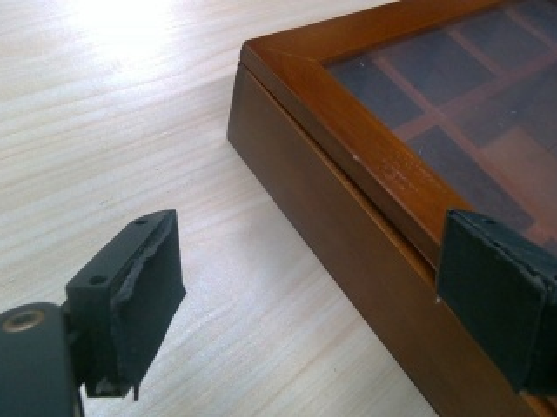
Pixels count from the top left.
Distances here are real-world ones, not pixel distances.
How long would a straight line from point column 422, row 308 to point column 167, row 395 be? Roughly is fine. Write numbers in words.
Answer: Ten centimetres
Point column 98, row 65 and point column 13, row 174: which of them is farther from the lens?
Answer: Point column 98, row 65
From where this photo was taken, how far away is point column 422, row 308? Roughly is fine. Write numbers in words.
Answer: Fourteen centimetres
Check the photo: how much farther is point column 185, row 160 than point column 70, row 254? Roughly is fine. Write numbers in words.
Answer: Four centimetres
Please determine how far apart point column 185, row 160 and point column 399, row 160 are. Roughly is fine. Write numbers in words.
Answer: Eleven centimetres
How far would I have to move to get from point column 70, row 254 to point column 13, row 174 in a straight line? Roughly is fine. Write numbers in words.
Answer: Five centimetres
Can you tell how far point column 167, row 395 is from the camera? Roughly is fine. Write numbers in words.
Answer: Fourteen centimetres
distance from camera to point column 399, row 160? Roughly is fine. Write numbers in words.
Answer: Fourteen centimetres
